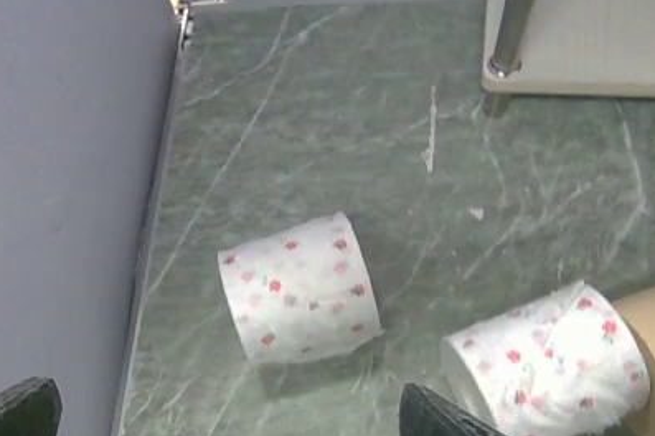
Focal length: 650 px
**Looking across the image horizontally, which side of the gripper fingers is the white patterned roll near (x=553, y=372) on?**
Right

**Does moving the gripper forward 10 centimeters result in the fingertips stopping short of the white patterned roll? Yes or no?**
Yes

